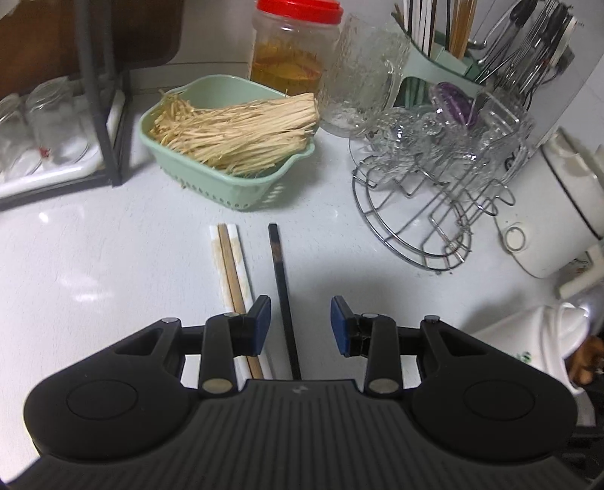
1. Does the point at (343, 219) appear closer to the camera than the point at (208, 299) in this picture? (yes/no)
no
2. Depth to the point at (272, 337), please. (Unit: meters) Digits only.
0.199
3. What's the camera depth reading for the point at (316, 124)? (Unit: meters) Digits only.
0.213
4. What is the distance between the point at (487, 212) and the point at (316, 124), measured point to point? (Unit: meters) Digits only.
0.299
